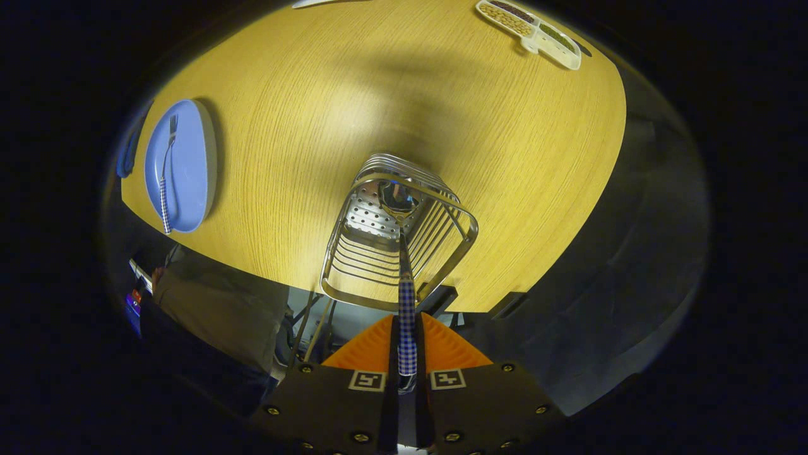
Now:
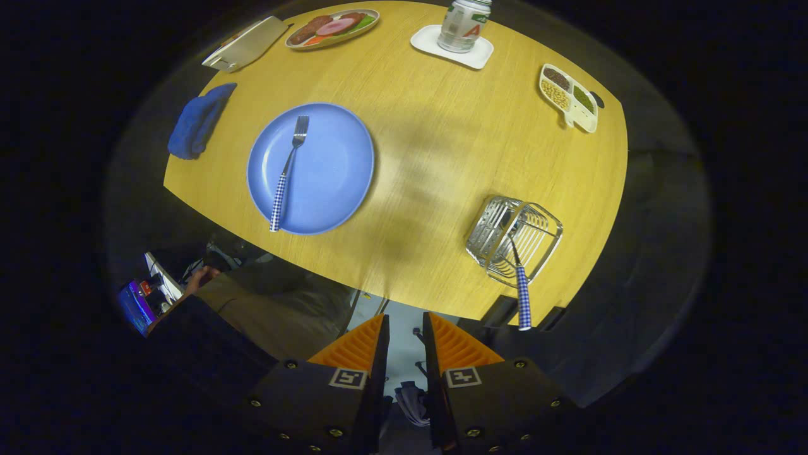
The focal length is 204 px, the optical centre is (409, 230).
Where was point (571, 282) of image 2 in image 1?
[534, 265]
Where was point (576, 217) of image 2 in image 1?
[542, 181]
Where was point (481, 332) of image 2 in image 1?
hidden
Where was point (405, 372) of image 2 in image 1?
hidden
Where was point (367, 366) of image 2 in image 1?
on the gripper
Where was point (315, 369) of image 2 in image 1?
on the gripper
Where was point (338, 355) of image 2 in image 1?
on the gripper
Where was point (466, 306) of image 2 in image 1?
[377, 288]
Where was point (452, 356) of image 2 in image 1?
on the gripper
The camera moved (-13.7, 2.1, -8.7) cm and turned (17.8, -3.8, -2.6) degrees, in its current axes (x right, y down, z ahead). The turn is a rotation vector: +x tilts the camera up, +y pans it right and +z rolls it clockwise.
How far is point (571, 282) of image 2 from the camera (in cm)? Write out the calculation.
Same point in image 1: (534, 265)
Lens distortion: too large to triangulate
Depth by eye ≈ 31.7 cm
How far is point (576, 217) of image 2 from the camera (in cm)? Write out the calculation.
Same point in image 1: (542, 181)
Lens distortion: too large to triangulate
Depth by eye ≈ 28.0 cm
